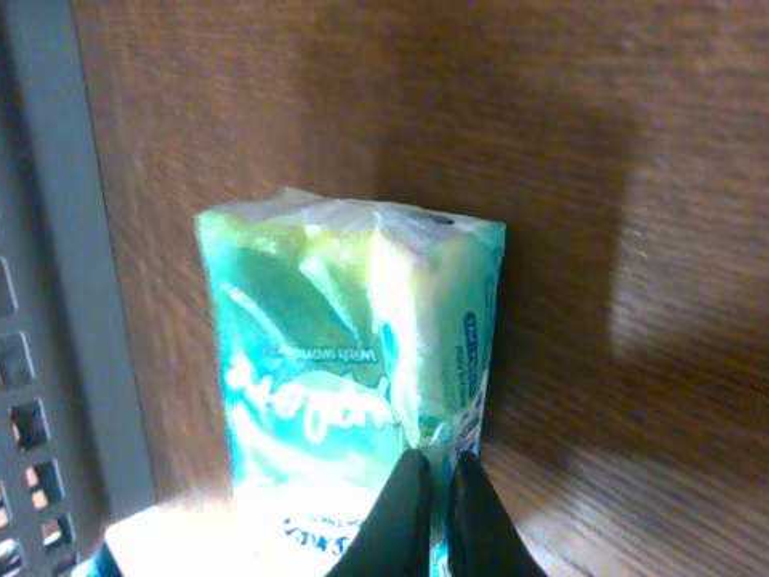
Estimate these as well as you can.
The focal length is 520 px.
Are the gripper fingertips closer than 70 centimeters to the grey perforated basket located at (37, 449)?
yes

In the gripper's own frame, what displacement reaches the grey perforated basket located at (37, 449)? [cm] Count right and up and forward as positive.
[-20.9, -11.7, 13.5]

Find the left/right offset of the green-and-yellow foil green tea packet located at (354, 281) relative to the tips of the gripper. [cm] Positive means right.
-1.3

